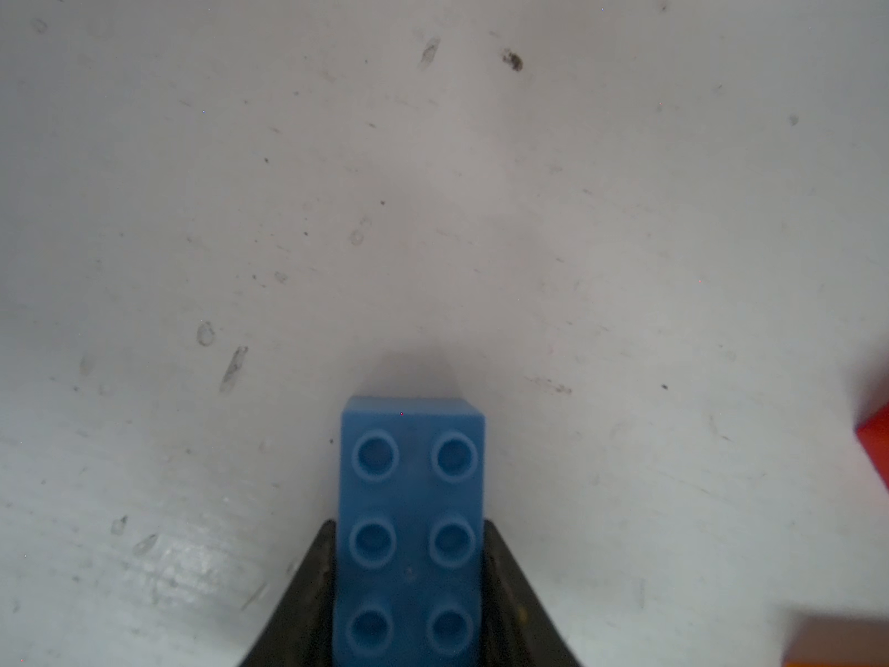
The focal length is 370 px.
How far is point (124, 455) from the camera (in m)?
0.092
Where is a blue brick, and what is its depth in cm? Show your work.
Location: (413, 443)
Opposite edges: (337, 531), (482, 535)
Size in pixels = sqrt((482 - 337)^2 + (535 - 531)^2) = 145 px
True size ≈ 3.1 cm
Distance from the camera = focal length * true size / size in pixels = 370 * 3.1 / 145 = 7.9 cm
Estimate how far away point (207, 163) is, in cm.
9.5
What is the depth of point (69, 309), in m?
0.091
